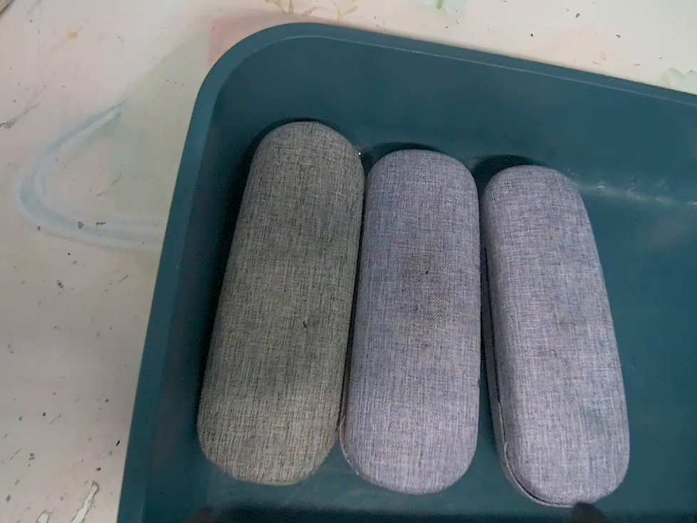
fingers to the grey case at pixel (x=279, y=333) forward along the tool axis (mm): 106
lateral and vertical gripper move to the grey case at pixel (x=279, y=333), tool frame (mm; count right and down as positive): [-51, 42]
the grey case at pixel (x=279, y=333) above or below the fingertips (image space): above
